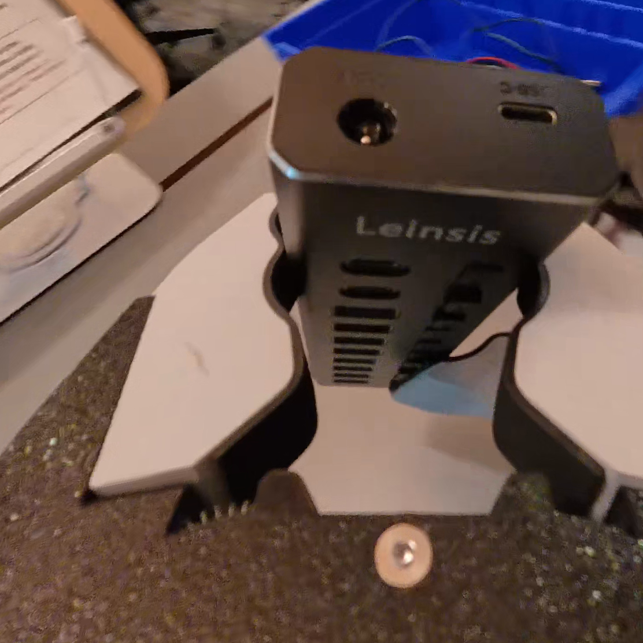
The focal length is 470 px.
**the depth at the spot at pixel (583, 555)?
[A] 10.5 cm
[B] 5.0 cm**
B

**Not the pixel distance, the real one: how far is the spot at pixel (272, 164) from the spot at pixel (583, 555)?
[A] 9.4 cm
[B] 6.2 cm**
B

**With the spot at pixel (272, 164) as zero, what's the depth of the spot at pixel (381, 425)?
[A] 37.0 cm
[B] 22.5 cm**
B

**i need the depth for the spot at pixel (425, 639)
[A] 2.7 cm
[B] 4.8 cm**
B

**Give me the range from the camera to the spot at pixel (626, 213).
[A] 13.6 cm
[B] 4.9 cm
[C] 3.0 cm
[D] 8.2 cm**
A

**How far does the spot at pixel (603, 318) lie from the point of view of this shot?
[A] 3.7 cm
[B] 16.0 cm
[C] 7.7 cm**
C

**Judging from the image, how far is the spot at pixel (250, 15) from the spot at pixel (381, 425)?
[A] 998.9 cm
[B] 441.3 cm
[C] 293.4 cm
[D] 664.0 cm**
C

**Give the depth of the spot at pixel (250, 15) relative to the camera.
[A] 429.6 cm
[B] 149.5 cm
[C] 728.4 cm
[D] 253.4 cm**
D

